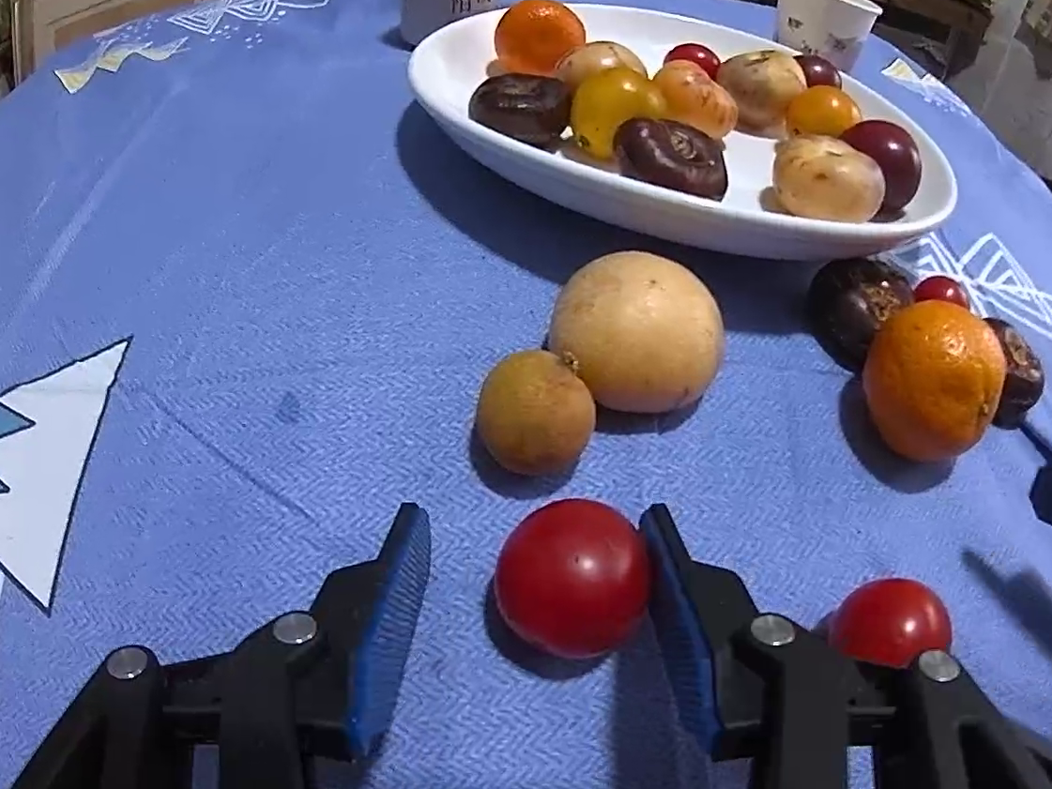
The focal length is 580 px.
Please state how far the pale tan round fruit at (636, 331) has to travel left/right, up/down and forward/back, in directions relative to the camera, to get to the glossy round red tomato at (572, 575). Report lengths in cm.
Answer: left by 1.8, down by 4.6 and back by 3.6
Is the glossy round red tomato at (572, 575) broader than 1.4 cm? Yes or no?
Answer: yes
